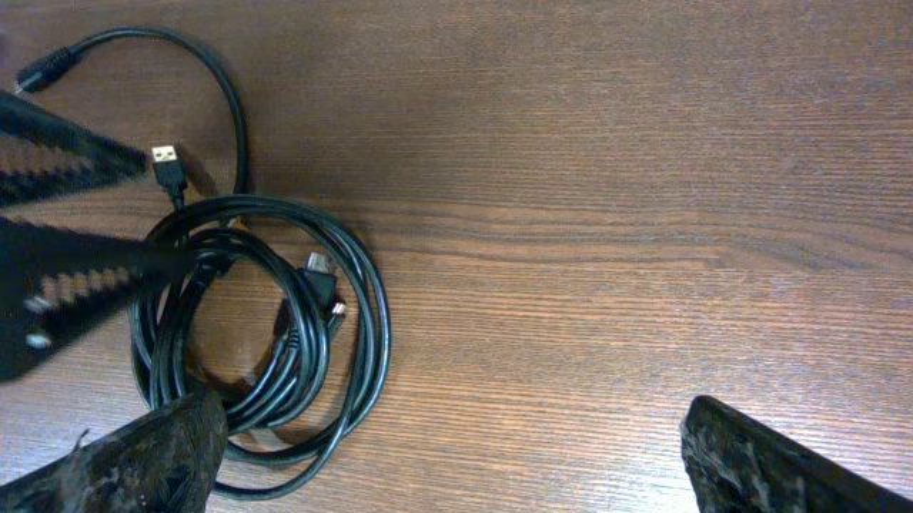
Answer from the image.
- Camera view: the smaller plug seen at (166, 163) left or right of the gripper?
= left
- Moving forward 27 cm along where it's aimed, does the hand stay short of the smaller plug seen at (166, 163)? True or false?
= False.
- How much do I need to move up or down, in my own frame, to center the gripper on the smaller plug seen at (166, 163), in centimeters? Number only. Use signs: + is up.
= 0.8
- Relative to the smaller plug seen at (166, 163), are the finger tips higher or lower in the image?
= Lower.
